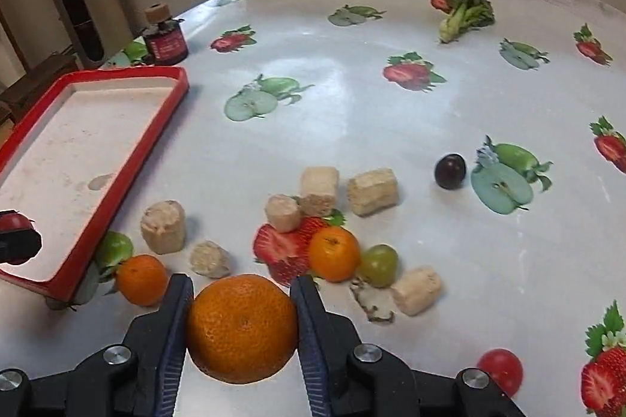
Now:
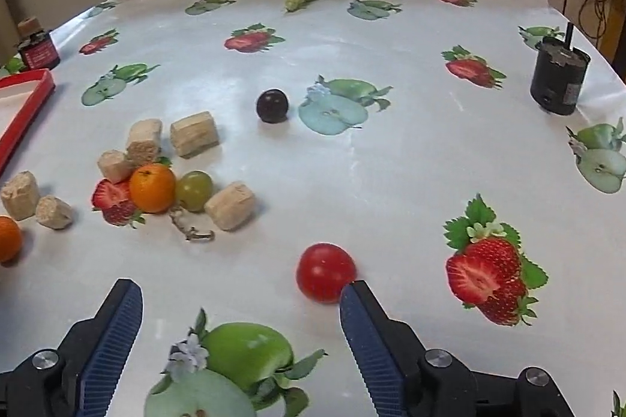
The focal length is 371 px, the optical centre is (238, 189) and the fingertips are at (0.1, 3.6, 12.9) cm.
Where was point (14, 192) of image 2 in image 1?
[160, 226]
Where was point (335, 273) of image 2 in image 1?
[508, 381]
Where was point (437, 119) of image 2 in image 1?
[589, 208]
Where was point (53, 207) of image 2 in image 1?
[215, 258]
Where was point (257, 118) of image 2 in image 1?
[432, 180]
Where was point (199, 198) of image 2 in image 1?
[385, 276]
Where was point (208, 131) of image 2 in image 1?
[390, 192]
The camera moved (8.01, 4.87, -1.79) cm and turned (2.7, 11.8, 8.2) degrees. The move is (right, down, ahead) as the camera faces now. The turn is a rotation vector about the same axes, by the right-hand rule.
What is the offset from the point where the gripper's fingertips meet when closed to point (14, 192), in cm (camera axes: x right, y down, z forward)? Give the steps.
Same point in image 1: (160, 226)
Lens distortion: noticeable, but triangulation still works here
Corrected for the turn = (160, 226) rotated by (-2.7, -11.8, -8.2) degrees = (83, 264)
Disparity in y = 264 - 192 = 72 px
Pixels from centre = 264 - 189 = 75 px
Depth = (focal length * move down - pixels from centre * move ahead) / disparity = (371 * 4.87 - 75 * (-1.79)) / 72 = (1806.77 - (-134.25)) / 72 = 1941.02 / 72 = 27.0 cm
Right of the camera ~ -18.8 cm
Down from the camera ~ 0.2 cm
From the fingertips = (right, down, depth) - fingertips = (-18.8, 0.2, 27.0) - (0.1, 3.6, 12.9) = (-18.9, -3.4, 14.1) cm
Would closing now pinch that exact spot? no
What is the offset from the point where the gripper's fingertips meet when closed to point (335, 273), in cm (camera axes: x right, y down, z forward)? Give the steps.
Same point in image 1: (508, 381)
Lens distortion: too large to triangulate
Depth ~ 18.1 cm
Right of the camera ~ 5.0 cm
Down from the camera ~ 4.3 cm
From the fingertips = (right, down, depth) - fingertips = (5.0, 4.3, 18.1) - (0.1, 3.6, 12.9) = (4.9, 0.7, 5.2) cm
Would closing now pinch that exact spot? no
